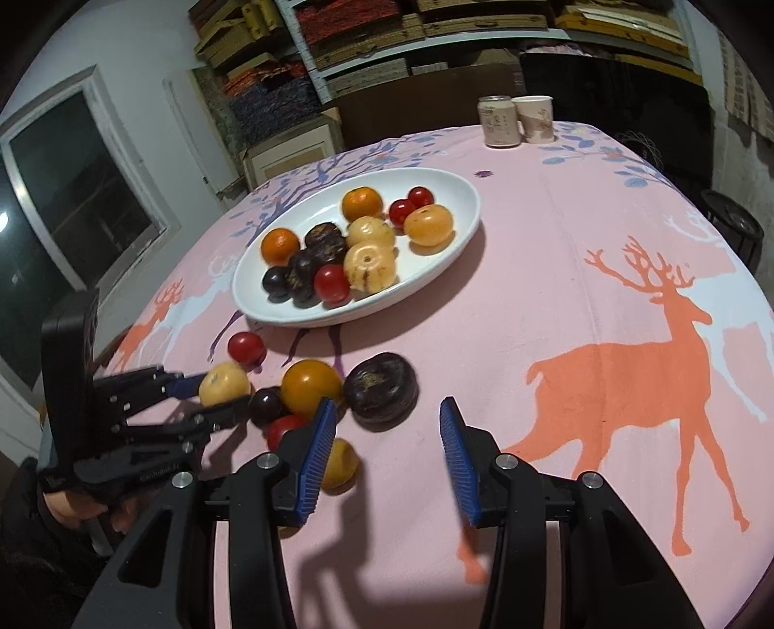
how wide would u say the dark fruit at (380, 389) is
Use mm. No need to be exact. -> 41
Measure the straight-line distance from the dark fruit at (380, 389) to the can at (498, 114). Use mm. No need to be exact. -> 469
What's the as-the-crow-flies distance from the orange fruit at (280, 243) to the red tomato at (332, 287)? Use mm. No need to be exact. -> 104
